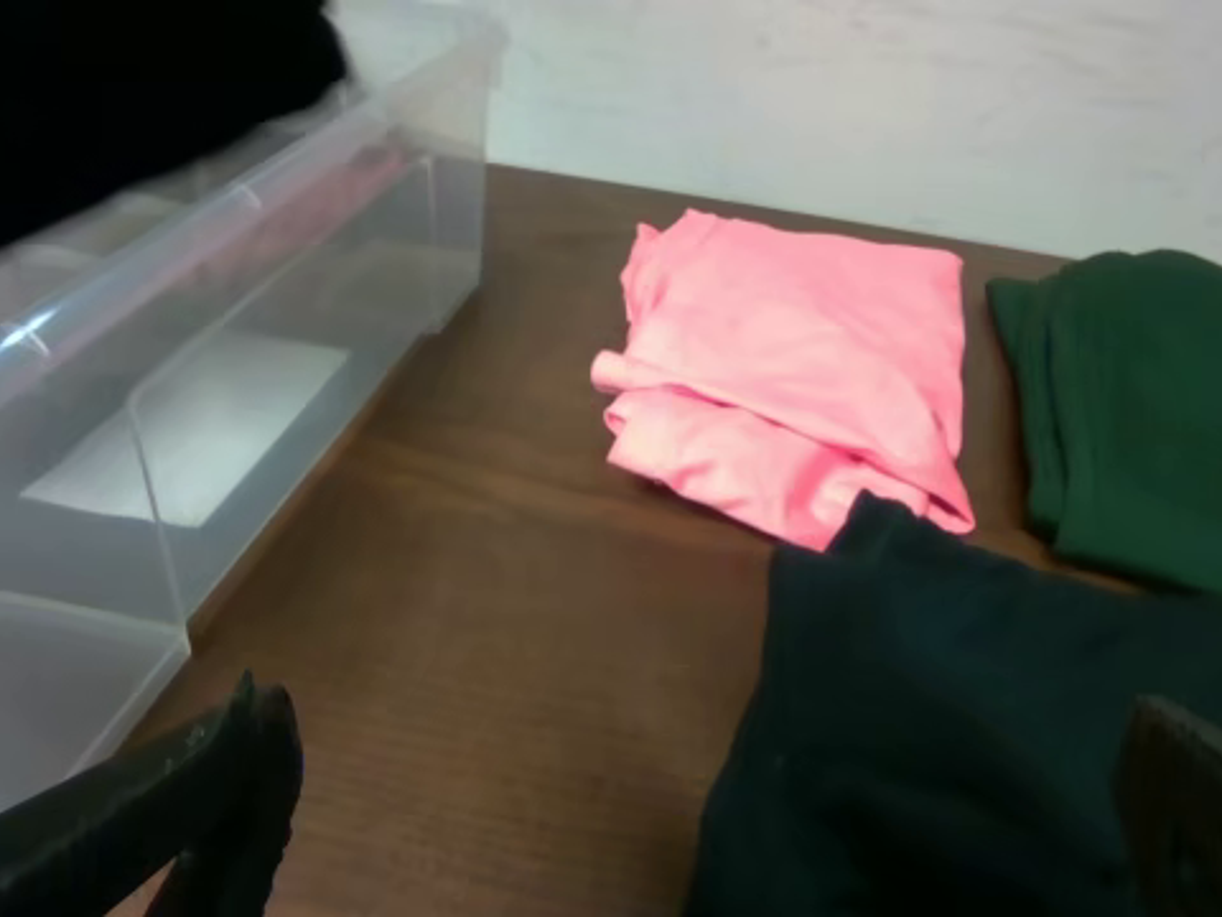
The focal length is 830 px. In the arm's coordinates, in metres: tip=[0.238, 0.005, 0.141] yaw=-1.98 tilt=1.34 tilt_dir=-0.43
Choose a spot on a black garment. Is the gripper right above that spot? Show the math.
Black garment: at (907, 801)
Going straight down, the gripper lands: below the image
Gap right in the image ~ 0.063 m
Gap up in the image ~ 0.066 m
Image right, in the arm's axes = (cos(yaw), sin(yaw)) = (cos(-1.98), sin(-1.98)) = (-0.398, -0.917)
Image up, in the arm's axes = (-sin(yaw), cos(yaw)) = (0.917, -0.398)
Move = gap right * image right + gap up * image up = 0.063 * (-0.398, -0.917) + 0.066 * (0.917, -0.398) = (0.035, -0.084) m
Goal = tip + move = (0.238, 0.005) + (0.035, -0.084) = (0.273, -0.079) m
Distance to move = sqrt(0.035**2 + (-0.084)**2) = 0.091 m
Lined up (within 0.02 m)? 0.091 >= 0.02, so no
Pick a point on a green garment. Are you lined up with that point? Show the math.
Green garment: at (1207, 472)
Going straight down, the gripper lands: below the image
Gap right in the image ~ 0.216 m
Gap up in the image ~ 0.211 m
Image right, in the arm's axes = (cos(yaw), sin(yaw)) = (cos(-1.98), sin(-1.98)) = (-0.398, -0.917)
Image up, in the arm's axes = (-sin(yaw), cos(yaw)) = (0.917, -0.398)
Move = gap right * image right + gap up * image up = 0.216 * (-0.398, -0.917) + 0.211 * (0.917, -0.398) = (0.108, -0.282) m
Goal = tip + move = (0.238, 0.005) + (0.108, -0.282) = (0.346, -0.277) m
Distance to move = sqrt(0.108**2 + (-0.282)**2) = 0.302 m
Lined up (within 0.02 m)? 0.302 >= 0.02, so no
